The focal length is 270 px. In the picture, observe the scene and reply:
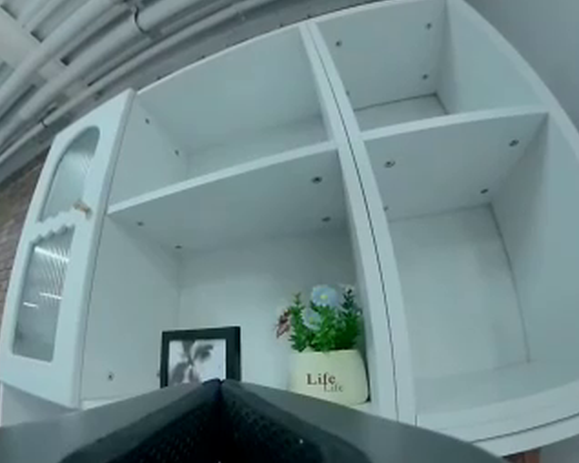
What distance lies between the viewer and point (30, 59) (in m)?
0.82

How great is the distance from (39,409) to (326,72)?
2.898ft

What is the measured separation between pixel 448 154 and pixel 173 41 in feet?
3.81

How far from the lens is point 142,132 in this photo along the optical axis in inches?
21.75

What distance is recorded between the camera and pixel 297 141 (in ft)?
2.17

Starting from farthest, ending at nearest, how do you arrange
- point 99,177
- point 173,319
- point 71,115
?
1. point 71,115
2. point 173,319
3. point 99,177

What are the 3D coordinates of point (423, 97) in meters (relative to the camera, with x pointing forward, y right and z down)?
(0.627, 0.329, -0.317)

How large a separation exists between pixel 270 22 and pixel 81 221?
112.1cm

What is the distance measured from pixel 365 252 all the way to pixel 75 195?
53.2 cm

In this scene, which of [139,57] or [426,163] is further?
[139,57]

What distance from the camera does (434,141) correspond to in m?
0.34

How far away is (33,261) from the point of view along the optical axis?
412mm

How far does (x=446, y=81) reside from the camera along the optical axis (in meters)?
0.55

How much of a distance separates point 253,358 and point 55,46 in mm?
1461

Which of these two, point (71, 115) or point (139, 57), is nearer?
point (139, 57)

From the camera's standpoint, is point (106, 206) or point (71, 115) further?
point (71, 115)

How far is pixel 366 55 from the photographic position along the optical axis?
0.53 metres

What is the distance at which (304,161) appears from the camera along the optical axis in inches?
14.11

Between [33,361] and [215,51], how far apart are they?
4.315 feet

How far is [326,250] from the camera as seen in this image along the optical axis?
0.54m

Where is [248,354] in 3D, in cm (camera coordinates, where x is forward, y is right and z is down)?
(48.5, -7.1, 23.1)

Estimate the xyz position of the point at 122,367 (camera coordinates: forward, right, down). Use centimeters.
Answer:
(36.6, -26.7, 22.6)

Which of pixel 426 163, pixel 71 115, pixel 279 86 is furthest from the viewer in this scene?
pixel 71 115
